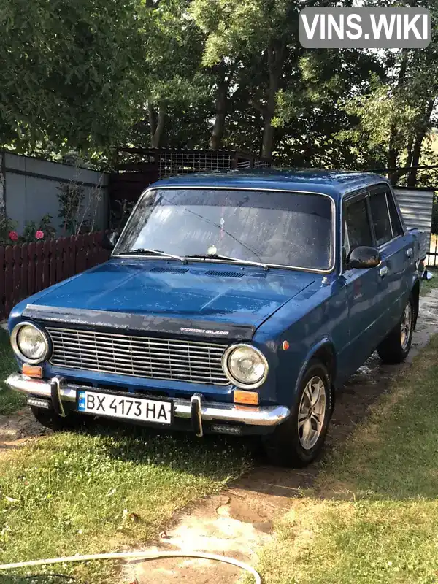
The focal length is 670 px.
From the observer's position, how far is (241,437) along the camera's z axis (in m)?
4.87

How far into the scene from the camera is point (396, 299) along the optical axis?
254 inches

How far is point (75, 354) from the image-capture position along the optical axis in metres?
4.27

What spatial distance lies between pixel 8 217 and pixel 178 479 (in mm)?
8121

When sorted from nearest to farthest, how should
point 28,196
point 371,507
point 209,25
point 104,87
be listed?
point 371,507 < point 104,87 < point 28,196 < point 209,25

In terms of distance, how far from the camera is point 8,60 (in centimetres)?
871

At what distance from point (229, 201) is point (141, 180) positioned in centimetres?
971

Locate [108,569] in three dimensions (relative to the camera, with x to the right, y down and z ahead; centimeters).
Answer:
(-54, 136, 326)

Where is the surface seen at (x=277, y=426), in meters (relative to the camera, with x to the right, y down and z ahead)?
(0.36, 0.83, 4.10)

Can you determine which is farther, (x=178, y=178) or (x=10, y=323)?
(x=178, y=178)

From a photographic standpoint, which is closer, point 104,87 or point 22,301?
point 22,301

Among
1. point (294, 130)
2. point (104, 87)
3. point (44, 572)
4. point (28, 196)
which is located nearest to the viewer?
point (44, 572)

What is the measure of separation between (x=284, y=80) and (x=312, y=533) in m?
20.1

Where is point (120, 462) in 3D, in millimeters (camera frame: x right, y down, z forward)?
(-652, 1133, 4426)

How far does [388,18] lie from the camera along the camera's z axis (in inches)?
750

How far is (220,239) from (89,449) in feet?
5.91

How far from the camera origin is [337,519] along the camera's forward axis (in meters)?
3.77

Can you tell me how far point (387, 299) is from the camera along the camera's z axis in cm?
611

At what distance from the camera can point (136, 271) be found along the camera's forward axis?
488 centimetres

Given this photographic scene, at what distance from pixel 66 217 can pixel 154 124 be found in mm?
12577

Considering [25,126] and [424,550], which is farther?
[25,126]

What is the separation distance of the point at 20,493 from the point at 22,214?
8.40 metres

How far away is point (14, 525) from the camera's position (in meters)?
3.64
